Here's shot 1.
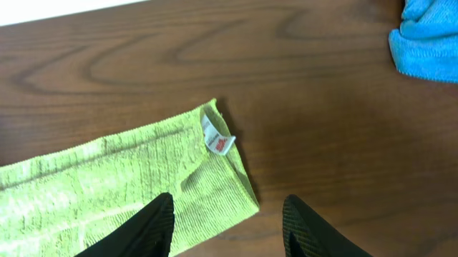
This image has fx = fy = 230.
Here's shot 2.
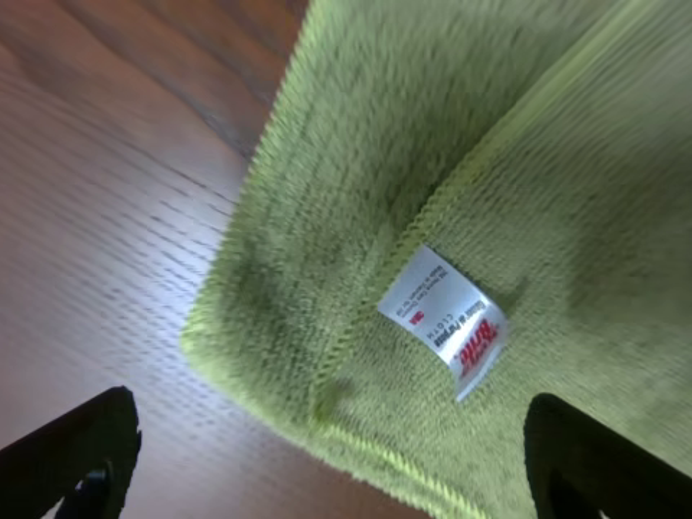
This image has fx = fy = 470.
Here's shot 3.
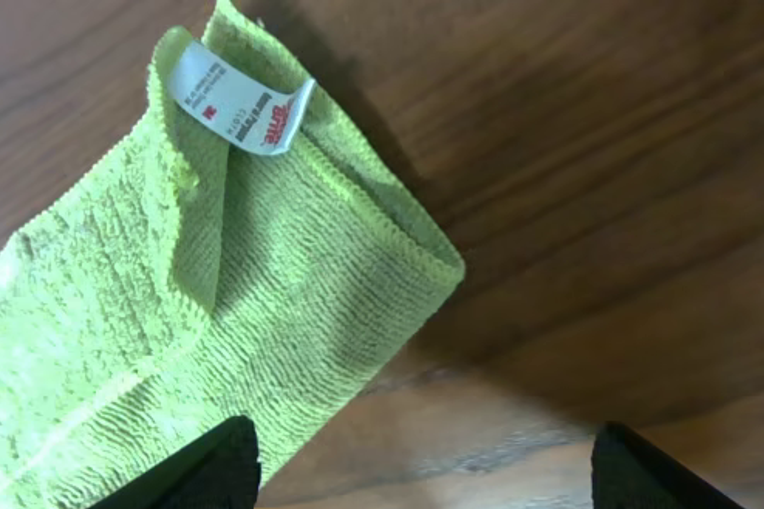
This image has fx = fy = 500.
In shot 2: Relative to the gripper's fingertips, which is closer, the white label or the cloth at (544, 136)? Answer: the white label
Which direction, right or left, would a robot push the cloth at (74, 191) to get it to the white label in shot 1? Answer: right
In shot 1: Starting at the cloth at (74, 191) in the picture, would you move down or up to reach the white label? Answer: up
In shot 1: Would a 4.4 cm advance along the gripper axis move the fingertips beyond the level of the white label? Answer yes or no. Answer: no
